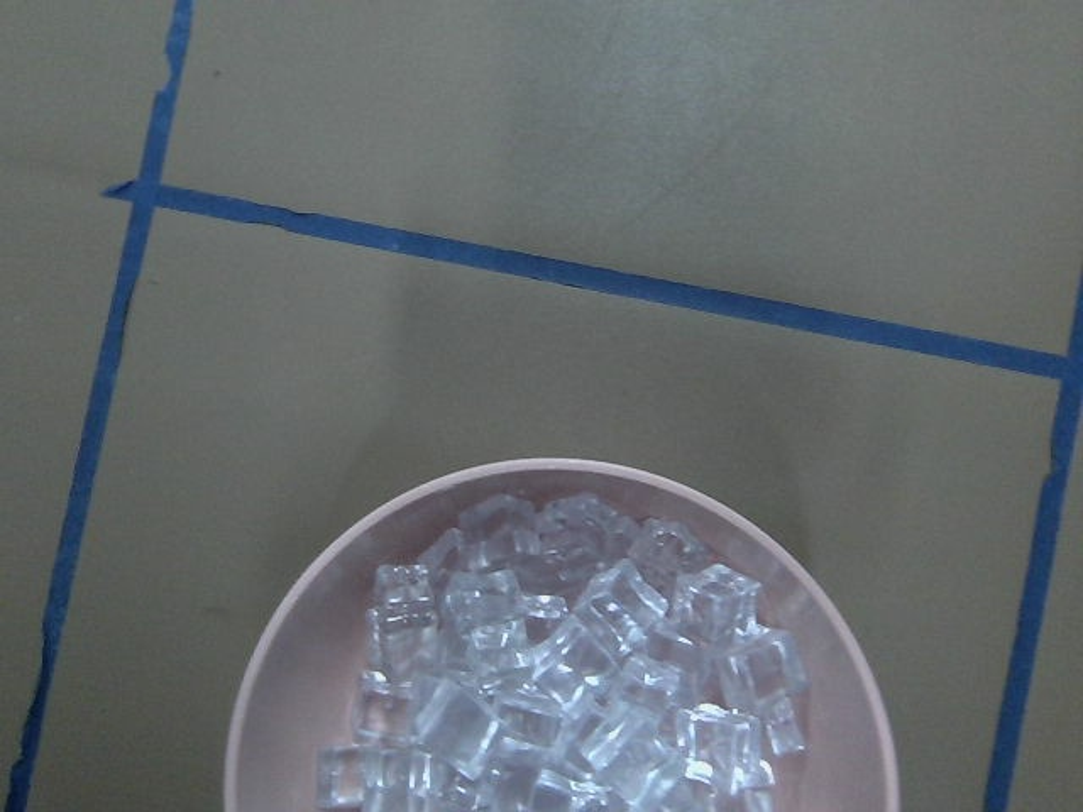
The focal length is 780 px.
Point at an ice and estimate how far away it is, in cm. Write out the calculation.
Location: (381, 702)
Endpoints: (382, 674), (382, 745)
Span in pixels = 745 - 674 = 71 px
Actual span ~ 2.5 cm
Depth = focal length * actual span / span in pixels = 780 * 2.5 / 71 = 27.5 cm
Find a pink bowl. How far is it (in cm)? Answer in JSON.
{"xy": [291, 711], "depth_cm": 26.5}
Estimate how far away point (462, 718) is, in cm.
26.3
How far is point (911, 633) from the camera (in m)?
0.33
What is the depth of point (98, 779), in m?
0.34
